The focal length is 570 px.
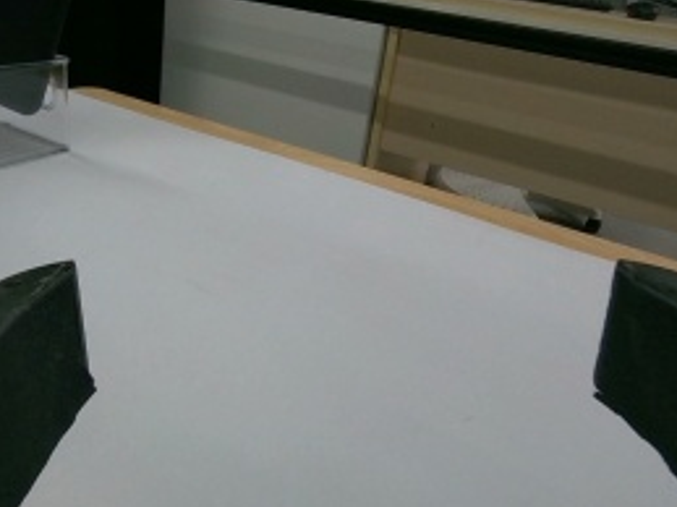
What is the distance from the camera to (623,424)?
0.259 metres

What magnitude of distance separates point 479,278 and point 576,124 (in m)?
1.151

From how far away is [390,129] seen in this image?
1.580 metres

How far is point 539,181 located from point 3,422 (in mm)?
1510

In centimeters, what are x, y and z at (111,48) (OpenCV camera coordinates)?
(-59.2, -53.4, 142.4)

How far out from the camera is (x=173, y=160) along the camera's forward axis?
46.5cm

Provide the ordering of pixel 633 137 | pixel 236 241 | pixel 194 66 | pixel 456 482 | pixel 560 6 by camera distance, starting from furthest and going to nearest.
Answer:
pixel 194 66 > pixel 560 6 > pixel 633 137 > pixel 236 241 > pixel 456 482

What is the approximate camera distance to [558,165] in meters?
1.423

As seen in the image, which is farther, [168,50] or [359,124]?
[168,50]

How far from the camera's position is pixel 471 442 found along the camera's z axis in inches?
9.22

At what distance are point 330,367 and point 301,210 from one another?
0.173 meters

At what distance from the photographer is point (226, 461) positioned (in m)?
0.205

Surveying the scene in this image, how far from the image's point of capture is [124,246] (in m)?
0.328

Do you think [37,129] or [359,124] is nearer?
[37,129]

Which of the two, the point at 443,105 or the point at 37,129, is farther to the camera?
the point at 443,105

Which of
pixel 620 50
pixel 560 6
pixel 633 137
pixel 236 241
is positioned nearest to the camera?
pixel 236 241

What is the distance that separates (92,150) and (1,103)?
0.293 ft

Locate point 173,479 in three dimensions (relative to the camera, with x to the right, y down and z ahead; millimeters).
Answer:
(-58, 79, 194)

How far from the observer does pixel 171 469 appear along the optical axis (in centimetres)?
19.8

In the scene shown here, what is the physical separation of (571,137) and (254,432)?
134.3cm

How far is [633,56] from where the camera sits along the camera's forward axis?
98.2 centimetres

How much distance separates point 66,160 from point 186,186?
10.4 centimetres

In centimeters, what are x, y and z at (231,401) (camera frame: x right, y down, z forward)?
(-4.5, 6.1, 23.2)
